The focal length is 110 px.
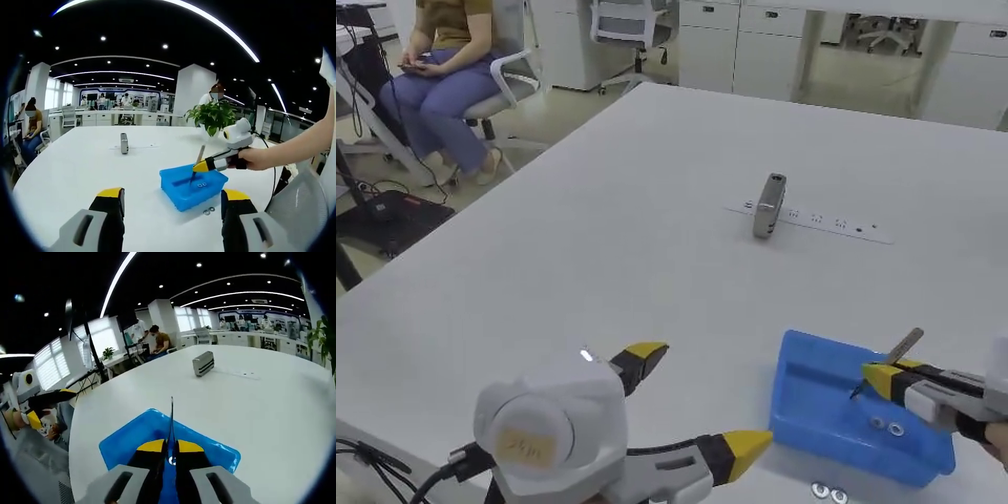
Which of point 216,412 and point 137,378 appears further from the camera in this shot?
point 137,378

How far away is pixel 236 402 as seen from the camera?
0.23 metres

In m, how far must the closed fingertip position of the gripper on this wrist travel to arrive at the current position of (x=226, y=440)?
0.10

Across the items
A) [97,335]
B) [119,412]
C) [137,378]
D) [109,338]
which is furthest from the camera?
[109,338]

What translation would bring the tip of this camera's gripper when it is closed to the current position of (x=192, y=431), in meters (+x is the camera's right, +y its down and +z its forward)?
(0.026, -0.003, 0.006)

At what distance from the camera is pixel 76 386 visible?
9.828ft

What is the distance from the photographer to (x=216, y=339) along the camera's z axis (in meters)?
2.31

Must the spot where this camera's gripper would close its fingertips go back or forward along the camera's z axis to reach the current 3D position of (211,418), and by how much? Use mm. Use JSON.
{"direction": "forward", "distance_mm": 84}

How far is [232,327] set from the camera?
378.3 cm

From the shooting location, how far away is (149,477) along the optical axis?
1.79 inches

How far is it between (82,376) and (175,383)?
2.033ft

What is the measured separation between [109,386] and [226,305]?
21.581 feet

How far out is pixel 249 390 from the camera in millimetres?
248

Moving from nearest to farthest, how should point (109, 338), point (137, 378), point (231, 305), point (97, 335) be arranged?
point (137, 378), point (97, 335), point (109, 338), point (231, 305)

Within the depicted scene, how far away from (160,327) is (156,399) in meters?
3.61

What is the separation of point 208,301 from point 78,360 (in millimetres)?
6219

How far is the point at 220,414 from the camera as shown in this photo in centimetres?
21.1

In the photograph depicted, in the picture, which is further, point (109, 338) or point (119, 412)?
point (109, 338)

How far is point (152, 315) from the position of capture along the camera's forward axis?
3316 mm

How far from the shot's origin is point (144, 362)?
2.21m

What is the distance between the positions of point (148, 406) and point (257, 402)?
285 millimetres

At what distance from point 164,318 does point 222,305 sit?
3880 millimetres

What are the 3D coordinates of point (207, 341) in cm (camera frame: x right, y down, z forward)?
(92.9, -109.5, 247.0)

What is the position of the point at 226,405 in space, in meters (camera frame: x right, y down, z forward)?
(0.132, 0.044, 0.229)

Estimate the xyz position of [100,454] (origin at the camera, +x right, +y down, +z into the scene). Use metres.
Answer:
(-0.146, 0.145, 0.169)

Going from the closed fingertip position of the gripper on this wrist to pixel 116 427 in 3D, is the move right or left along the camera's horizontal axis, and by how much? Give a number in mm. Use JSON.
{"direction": "left", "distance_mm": 137}
